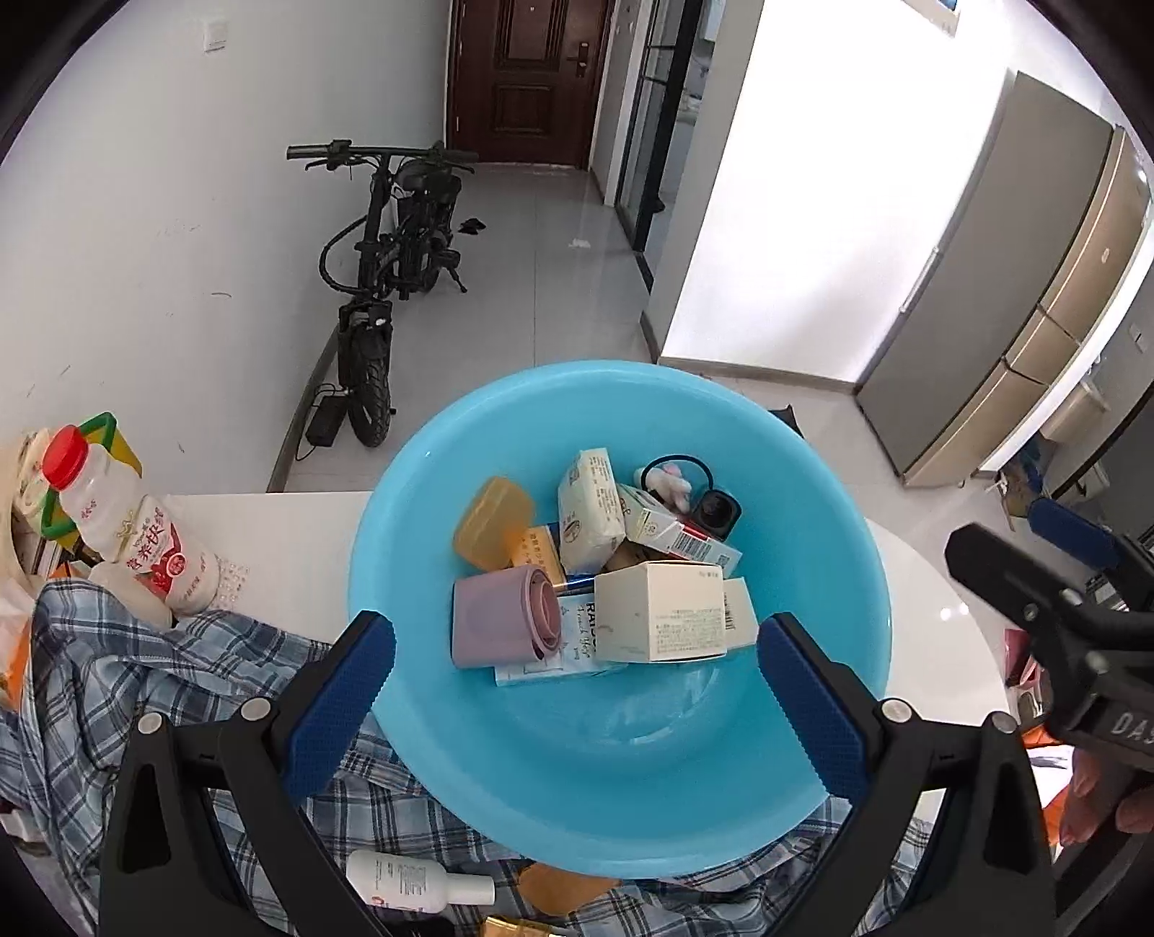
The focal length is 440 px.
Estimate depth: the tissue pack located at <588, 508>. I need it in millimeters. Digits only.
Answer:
281
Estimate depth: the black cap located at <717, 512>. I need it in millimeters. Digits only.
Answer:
296
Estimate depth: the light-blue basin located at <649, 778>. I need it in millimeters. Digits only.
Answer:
227
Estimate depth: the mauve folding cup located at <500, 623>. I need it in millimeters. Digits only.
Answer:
252
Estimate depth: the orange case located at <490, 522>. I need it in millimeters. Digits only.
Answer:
280
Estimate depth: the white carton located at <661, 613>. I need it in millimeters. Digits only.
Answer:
227
